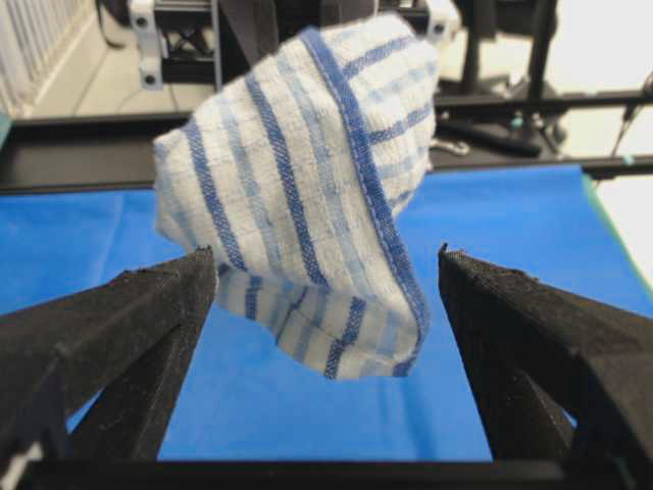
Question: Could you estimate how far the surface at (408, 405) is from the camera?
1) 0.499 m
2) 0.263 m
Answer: 1

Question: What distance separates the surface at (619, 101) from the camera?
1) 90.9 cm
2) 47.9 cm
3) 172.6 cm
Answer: 1

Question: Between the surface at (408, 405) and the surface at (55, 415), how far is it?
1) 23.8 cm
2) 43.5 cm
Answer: 2

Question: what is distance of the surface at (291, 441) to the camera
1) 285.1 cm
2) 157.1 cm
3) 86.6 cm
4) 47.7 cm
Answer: 4

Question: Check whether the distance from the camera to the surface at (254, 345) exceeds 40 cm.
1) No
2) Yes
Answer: 2

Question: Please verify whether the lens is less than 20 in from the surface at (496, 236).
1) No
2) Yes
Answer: 1

